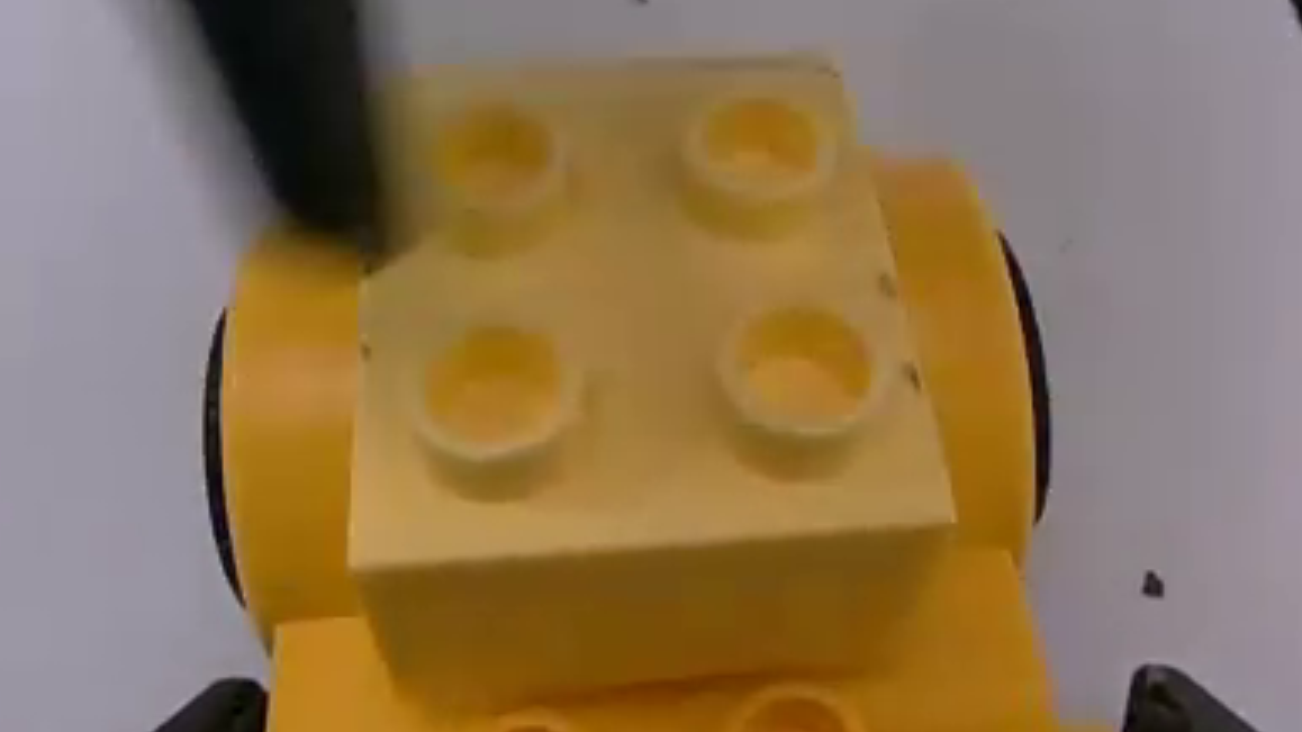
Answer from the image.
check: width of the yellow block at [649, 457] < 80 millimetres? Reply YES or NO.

YES.

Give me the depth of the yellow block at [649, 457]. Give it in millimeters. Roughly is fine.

Approximately 74 millimetres.

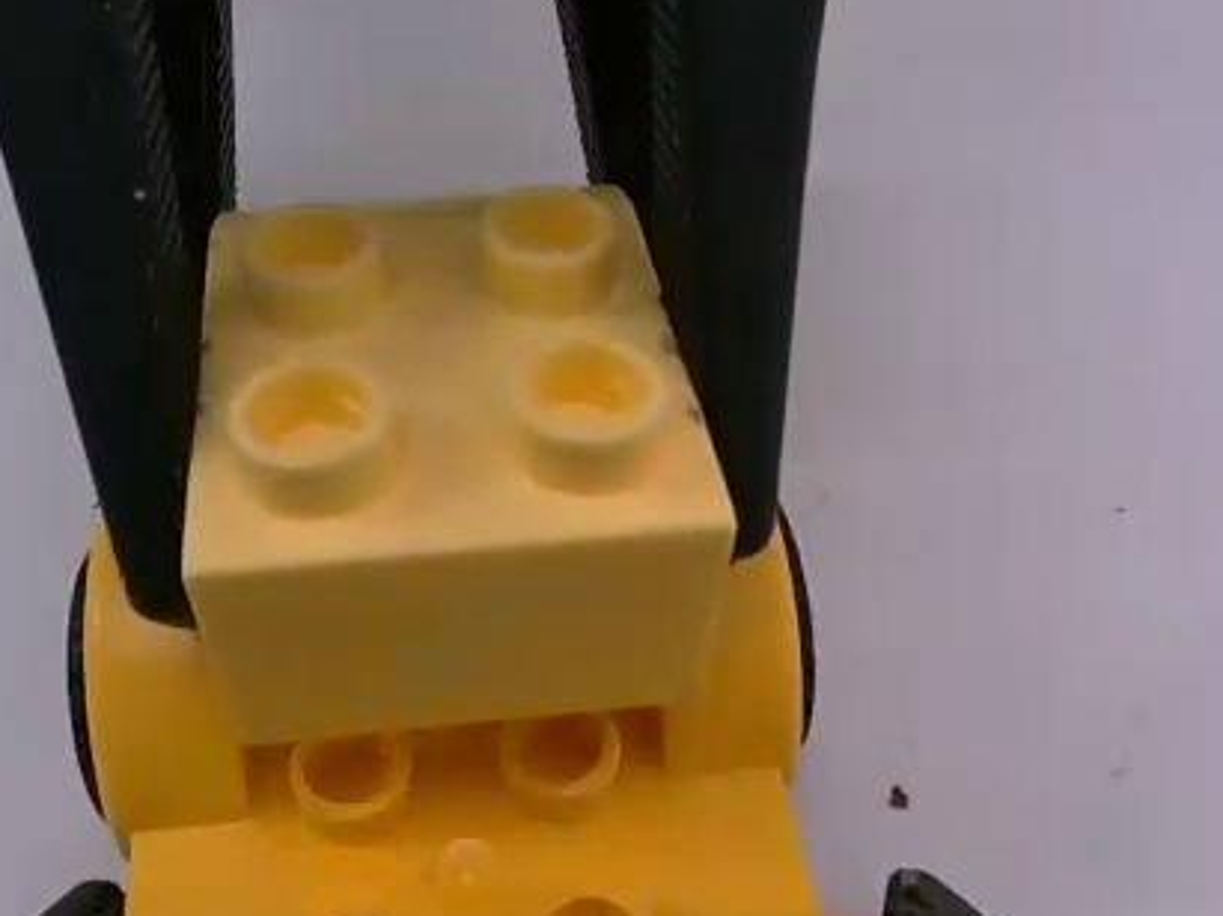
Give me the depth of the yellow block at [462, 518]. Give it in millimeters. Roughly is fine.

Approximately 70 millimetres.

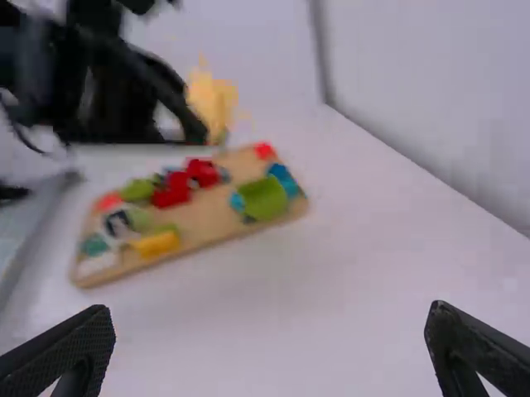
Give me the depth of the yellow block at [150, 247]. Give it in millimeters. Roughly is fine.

Approximately 473 millimetres.

